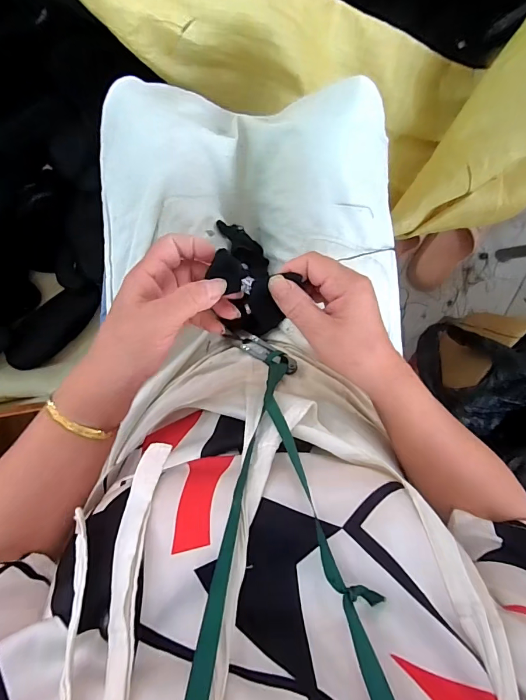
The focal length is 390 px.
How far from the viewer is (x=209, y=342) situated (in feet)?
1.49

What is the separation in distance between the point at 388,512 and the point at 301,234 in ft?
0.97

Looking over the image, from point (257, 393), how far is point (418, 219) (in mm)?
493

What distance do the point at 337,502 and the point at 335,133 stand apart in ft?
1.16

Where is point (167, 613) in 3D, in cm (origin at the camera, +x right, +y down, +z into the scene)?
(-4.8, 13.2, 19.8)

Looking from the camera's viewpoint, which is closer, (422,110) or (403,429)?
(403,429)

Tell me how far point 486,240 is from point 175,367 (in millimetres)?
833

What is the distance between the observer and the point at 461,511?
34.1 centimetres

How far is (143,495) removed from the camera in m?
0.24

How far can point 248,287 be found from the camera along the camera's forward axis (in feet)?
1.05

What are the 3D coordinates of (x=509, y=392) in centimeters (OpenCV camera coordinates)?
(40.1, 7.0, 64.1)

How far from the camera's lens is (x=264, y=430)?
296 mm

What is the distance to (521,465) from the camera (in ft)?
2.28

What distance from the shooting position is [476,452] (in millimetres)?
341

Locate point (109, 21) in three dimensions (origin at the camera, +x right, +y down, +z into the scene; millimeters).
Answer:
(-174, -375, 449)

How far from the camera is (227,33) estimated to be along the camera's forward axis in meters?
0.50

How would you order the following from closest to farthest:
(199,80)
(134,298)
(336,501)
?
(336,501), (134,298), (199,80)

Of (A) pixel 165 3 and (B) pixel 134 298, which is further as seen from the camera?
(A) pixel 165 3

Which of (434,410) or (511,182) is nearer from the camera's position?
(434,410)

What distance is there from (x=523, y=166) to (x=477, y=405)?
369mm

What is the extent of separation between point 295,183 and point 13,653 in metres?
0.43

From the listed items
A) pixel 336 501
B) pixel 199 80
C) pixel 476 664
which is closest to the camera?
pixel 476 664

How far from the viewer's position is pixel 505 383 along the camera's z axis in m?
0.63
